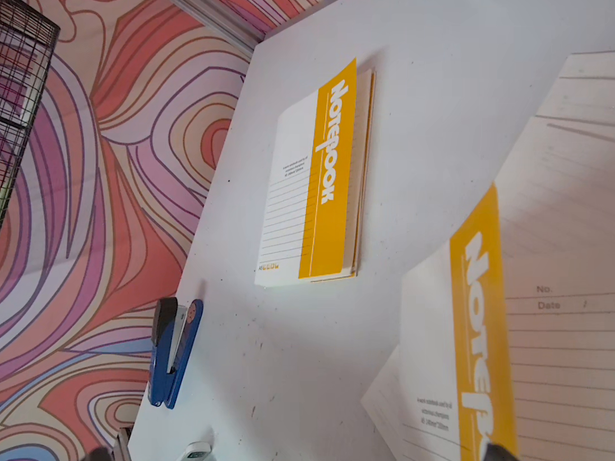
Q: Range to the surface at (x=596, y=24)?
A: Along the camera's viewing axis, the surface at (x=596, y=24) is 24.1 cm out.
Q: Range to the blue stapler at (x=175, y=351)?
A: Along the camera's viewing axis, the blue stapler at (x=175, y=351) is 53.7 cm out.
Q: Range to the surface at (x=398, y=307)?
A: Along the camera's viewing axis, the surface at (x=398, y=307) is 28.6 cm out.
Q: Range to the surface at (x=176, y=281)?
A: Along the camera's viewing axis, the surface at (x=176, y=281) is 71.1 cm out.
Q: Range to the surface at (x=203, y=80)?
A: Along the camera's viewing axis, the surface at (x=203, y=80) is 70.7 cm out.
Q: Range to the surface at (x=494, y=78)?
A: Along the camera's viewing axis, the surface at (x=494, y=78) is 28.6 cm out.
